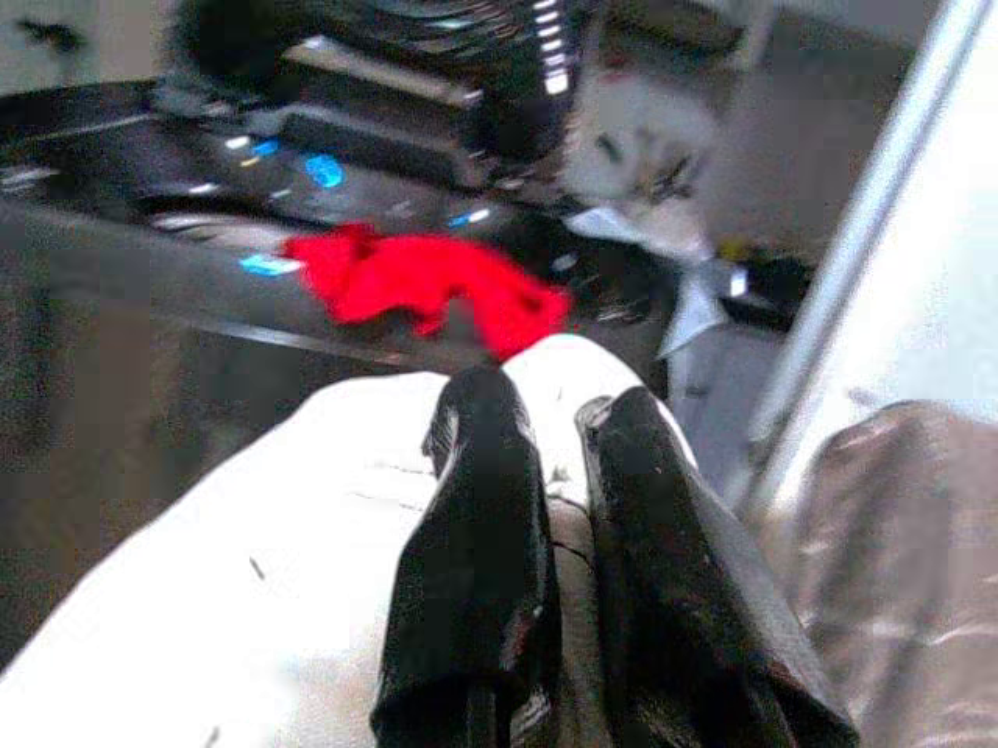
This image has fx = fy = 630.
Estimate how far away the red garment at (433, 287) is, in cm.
41.2
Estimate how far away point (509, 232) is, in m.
0.771
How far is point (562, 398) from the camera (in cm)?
10.0
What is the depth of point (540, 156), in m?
0.769
